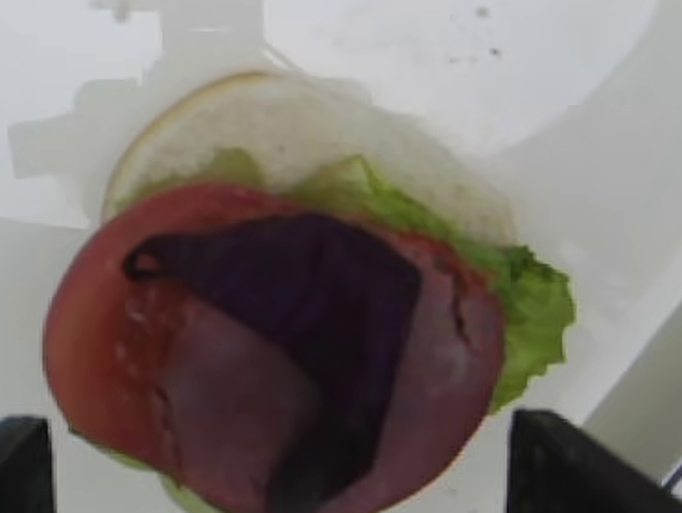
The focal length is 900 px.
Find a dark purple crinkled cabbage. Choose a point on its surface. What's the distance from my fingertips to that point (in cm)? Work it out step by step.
Where the fingertips would meet: at (282, 478), depth ≈ 12.1 cm
Dark purple crinkled cabbage: at (323, 288), depth ≈ 15.0 cm
Forward = object depth - fingertip depth = 15.0 - 12.1 = 2.9 cm
Right of the fingertips ≈ 0.7 cm
Down from the fingertips ≈ -2.5 cm
Distance = sqrt(forward^2 + right^2 + down^2) = sqrt(2.9^2 + 0.7^2 + (-2.5)^2) = 3.9 cm
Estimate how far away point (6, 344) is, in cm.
20.3
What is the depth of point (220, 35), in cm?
18.4
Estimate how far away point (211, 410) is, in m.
0.161
